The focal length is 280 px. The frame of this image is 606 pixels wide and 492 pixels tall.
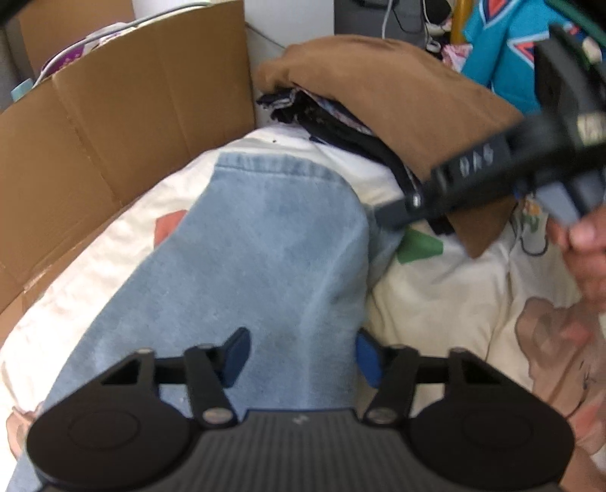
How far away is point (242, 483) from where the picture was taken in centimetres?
3.8

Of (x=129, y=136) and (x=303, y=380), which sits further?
(x=129, y=136)

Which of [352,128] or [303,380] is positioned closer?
[303,380]

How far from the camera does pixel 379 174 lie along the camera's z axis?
0.274 m

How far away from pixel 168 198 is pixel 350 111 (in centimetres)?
21.1

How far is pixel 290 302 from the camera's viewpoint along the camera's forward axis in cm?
19.9

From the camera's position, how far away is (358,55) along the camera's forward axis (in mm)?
240

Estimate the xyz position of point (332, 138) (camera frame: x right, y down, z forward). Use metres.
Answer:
(0.032, -0.147, 0.298)

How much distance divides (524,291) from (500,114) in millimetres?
233

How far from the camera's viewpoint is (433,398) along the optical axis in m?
0.153

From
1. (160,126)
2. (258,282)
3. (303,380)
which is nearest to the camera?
(303,380)

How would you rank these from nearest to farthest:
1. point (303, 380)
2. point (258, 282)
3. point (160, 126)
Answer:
1. point (303, 380)
2. point (258, 282)
3. point (160, 126)

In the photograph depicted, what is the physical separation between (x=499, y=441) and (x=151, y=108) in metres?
0.370

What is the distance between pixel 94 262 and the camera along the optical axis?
24.1cm

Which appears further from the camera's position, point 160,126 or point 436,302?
point 160,126

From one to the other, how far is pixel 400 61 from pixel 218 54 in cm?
21.2

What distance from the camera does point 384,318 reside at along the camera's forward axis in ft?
0.637

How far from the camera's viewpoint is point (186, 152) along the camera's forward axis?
1.053 ft

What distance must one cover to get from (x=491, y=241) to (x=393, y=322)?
12.4 cm

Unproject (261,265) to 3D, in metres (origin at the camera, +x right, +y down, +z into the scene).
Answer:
(-0.034, -0.001, 0.217)

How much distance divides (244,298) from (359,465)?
16.9 cm

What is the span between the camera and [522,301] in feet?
0.602

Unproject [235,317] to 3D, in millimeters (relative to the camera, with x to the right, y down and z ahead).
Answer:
(-50, 37, 195)
